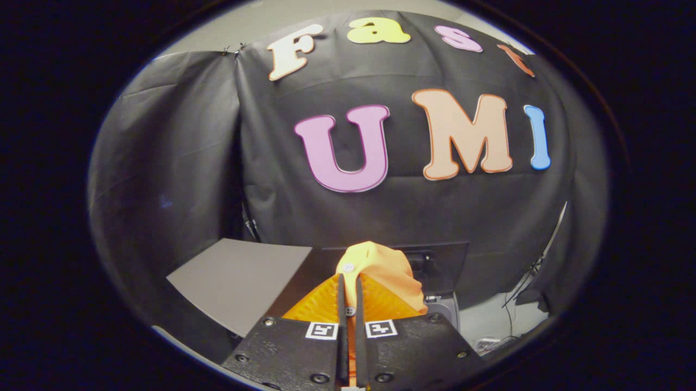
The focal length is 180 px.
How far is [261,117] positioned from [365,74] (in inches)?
16.14

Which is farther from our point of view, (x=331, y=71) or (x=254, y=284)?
(x=331, y=71)

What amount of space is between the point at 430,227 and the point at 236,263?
607mm

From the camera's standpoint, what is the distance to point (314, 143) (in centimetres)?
53.7

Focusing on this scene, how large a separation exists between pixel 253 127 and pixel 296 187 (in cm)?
32.2

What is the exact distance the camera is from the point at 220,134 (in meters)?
0.466

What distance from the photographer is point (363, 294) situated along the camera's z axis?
0.337 ft

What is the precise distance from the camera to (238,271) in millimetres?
328

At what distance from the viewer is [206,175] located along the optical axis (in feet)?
1.499

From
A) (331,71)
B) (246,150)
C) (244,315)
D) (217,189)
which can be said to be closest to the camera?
(244,315)

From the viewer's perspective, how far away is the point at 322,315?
7.9 centimetres

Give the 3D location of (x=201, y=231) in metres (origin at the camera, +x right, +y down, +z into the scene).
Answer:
(-0.532, 0.117, 0.452)

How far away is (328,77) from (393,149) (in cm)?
34.5

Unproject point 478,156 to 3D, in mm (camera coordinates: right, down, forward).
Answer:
(372, -158, 412)

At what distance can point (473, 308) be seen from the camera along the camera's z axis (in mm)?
710

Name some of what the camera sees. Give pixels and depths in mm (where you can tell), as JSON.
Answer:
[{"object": "machine", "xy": [443, 309], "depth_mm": 353}, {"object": "orange garment", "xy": [389, 269]}, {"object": "grey flat board", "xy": [239, 279], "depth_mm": 299}, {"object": "dark upright panel", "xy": [440, 260], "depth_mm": 363}]

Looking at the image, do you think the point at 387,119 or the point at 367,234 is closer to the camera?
the point at 387,119

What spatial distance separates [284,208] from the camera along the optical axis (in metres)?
0.683
